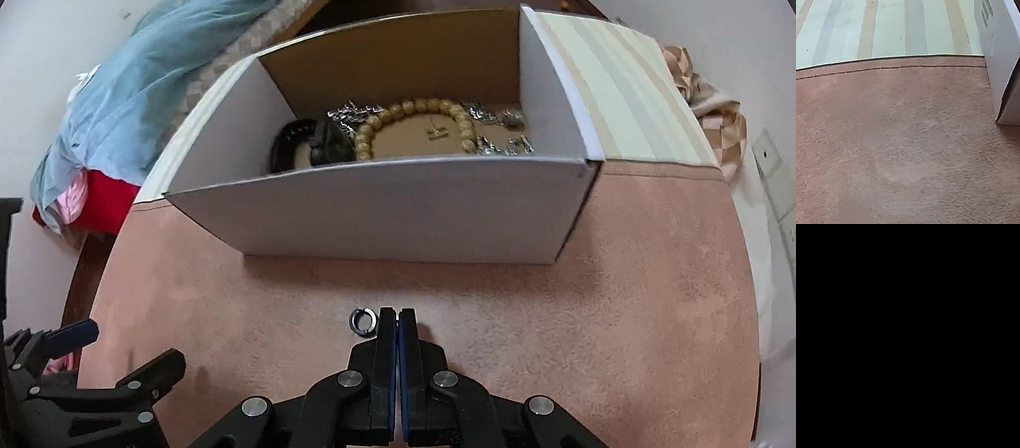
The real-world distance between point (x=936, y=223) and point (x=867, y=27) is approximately 17.6 centimetres.
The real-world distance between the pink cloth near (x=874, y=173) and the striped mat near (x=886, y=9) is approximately 16.5 centimetres.
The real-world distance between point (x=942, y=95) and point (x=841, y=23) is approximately 13.0 centimetres.
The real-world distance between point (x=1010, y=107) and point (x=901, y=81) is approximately 8.0 centimetres.
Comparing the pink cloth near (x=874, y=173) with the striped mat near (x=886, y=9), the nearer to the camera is the pink cloth.
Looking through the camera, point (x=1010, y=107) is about 13.2 centimetres away.
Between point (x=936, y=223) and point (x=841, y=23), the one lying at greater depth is point (x=841, y=23).
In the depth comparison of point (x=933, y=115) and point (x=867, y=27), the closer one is point (x=933, y=115).
